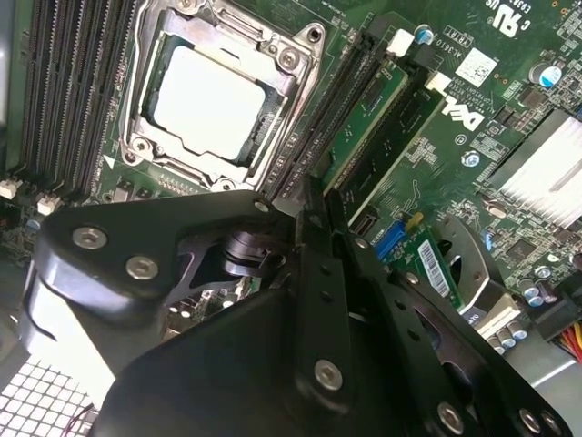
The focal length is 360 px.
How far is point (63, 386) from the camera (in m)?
0.197
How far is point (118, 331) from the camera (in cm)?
7.1
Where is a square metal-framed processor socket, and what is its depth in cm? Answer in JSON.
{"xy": [221, 86], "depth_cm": 15.7}
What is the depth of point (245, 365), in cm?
6.8
